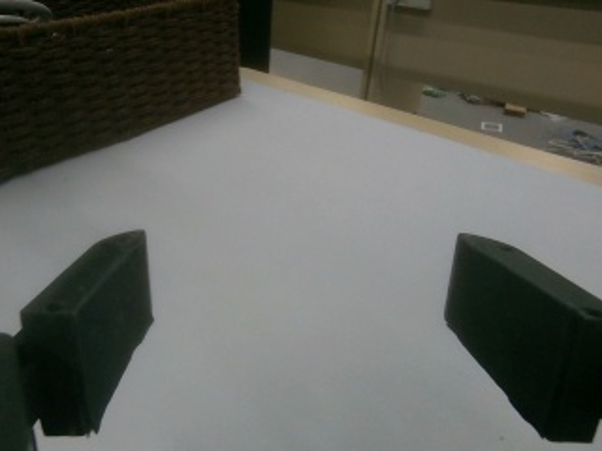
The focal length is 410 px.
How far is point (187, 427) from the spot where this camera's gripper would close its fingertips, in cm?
12.5

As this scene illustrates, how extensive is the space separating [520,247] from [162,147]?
1.090 feet

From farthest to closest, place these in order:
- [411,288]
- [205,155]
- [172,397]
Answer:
[205,155], [411,288], [172,397]

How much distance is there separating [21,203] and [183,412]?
24.3 centimetres

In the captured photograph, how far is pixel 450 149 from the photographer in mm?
439

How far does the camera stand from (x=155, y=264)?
272mm

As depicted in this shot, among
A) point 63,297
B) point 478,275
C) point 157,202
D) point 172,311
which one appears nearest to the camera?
point 63,297

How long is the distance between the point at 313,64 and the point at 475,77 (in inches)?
27.49

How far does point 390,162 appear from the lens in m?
0.408

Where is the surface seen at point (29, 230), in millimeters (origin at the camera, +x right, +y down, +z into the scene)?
(-208, 4, 293)

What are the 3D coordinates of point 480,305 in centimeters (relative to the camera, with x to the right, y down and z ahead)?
(3.9, 1.7, 9.3)

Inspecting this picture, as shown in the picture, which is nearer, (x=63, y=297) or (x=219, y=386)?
(x=63, y=297)

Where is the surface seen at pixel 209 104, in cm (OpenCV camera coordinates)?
(-11.4, -15.1, 49.9)

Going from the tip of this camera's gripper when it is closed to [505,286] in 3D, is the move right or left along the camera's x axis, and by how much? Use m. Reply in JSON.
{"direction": "right", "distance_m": 0.043}

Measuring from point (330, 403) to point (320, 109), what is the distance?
15.14 inches

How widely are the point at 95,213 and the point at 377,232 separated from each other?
223 millimetres

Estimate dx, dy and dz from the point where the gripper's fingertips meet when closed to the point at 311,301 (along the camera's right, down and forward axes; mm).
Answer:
(8, 41, 142)

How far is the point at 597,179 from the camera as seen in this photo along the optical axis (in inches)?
17.40

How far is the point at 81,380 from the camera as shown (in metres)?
0.064

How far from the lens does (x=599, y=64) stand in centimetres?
140.8

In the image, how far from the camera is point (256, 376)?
21.0cm

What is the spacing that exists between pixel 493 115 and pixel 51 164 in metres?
2.500

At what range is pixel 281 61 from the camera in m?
2.003

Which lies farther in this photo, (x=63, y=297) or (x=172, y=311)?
(x=172, y=311)

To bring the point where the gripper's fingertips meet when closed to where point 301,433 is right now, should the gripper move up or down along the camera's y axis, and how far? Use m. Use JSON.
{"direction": "down", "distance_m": 0.089}

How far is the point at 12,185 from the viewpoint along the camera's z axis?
34.1 cm
